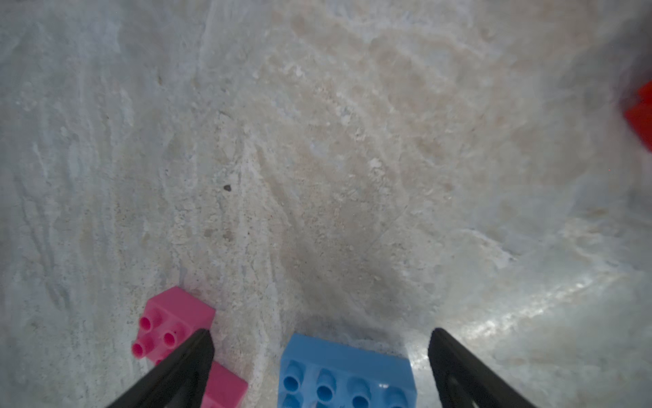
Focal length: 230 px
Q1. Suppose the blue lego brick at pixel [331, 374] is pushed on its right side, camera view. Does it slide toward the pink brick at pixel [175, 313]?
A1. yes

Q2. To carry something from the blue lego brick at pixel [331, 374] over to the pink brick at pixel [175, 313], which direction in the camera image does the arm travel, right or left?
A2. left

